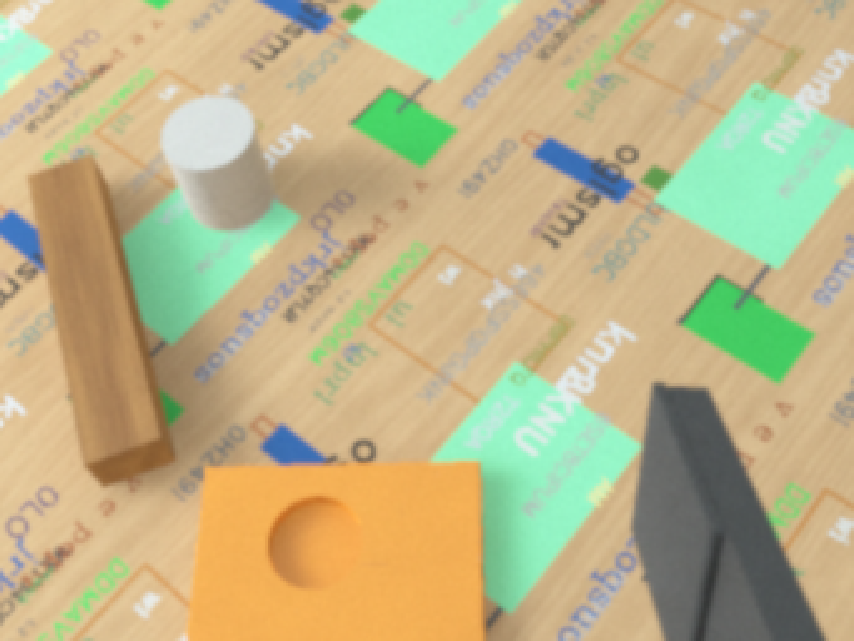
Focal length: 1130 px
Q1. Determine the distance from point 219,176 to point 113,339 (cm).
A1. 7 centimetres.

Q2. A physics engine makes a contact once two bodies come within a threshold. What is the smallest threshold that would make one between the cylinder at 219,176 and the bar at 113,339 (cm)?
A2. 3 centimetres.

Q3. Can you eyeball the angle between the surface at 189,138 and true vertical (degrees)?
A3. 90 deg.

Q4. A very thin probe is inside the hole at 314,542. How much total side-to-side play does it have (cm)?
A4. 3 centimetres.

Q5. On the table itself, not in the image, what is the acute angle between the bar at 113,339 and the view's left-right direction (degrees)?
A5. 70 deg.

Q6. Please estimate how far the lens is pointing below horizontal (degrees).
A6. 60 deg.

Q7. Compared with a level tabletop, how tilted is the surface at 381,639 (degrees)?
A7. 1 deg.

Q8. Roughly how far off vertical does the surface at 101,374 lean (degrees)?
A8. 90 deg.

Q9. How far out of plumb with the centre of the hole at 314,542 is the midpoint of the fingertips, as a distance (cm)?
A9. 8 centimetres.

